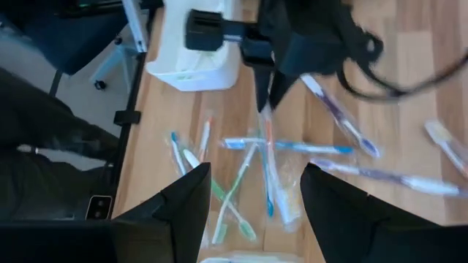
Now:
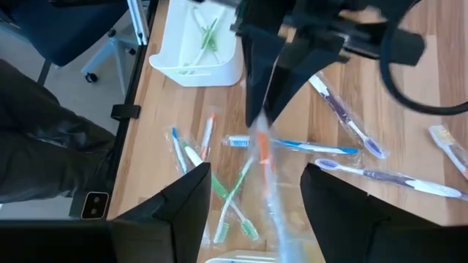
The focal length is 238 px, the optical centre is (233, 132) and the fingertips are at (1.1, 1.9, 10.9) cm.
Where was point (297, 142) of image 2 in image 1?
[293, 142]
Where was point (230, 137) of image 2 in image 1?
[227, 140]
